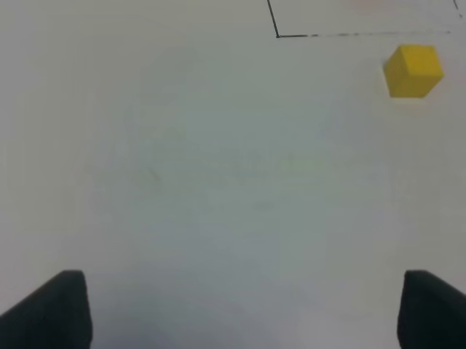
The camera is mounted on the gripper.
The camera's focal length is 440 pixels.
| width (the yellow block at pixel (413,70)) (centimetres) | 6.0 |
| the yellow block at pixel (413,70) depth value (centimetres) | 45.0 |
